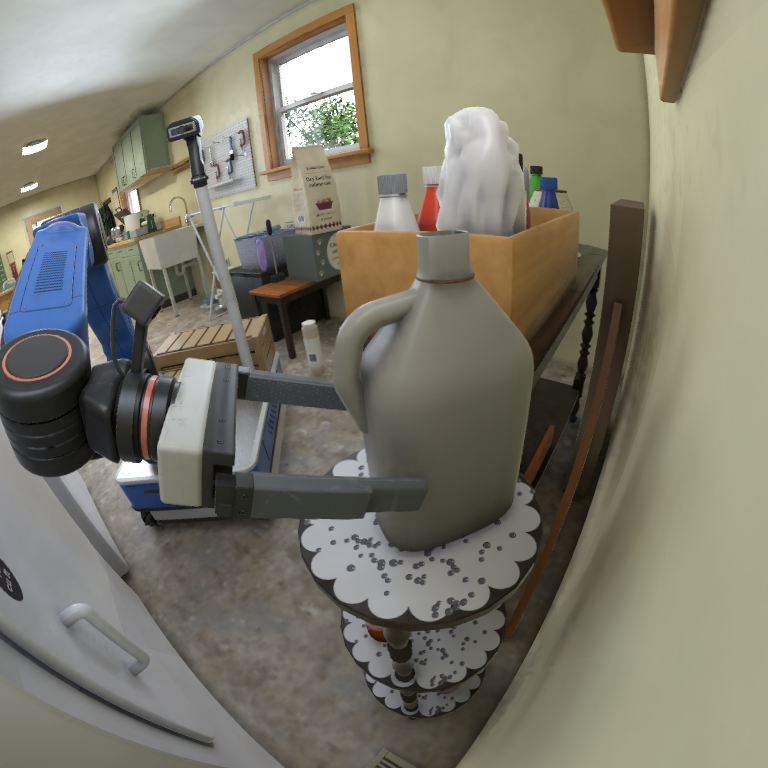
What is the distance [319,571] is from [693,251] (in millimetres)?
409

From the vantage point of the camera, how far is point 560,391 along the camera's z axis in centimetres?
142.2

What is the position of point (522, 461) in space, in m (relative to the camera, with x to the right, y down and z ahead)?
(0.431, 0.241, 1.115)

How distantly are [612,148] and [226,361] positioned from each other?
75.88 inches

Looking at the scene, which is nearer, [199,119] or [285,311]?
[199,119]

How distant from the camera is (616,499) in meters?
0.35

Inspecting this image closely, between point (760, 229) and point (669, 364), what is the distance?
7.84 inches

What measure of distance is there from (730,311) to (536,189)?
1047 mm

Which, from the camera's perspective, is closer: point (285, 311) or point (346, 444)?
point (346, 444)

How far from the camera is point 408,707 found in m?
0.53

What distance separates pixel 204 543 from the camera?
1.12 metres

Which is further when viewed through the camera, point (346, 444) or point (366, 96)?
point (366, 96)

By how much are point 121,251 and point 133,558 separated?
4.38 meters

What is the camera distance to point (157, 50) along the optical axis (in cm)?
169.7

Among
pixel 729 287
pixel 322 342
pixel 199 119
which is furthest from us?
pixel 322 342

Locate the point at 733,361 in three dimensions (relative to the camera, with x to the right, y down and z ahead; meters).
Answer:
(0.111, -0.007, 0.085)

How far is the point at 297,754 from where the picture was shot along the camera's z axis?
55.3 cm

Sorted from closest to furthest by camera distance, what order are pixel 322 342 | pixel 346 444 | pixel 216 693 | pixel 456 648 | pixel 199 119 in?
pixel 456 648, pixel 216 693, pixel 199 119, pixel 346 444, pixel 322 342

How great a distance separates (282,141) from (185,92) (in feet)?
5.40

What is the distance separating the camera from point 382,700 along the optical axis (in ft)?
1.96

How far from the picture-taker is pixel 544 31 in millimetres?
1107

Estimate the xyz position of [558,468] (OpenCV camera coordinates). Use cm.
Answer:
(64.6, 31.3, 128.7)

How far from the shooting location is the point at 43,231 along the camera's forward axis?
0.33 m
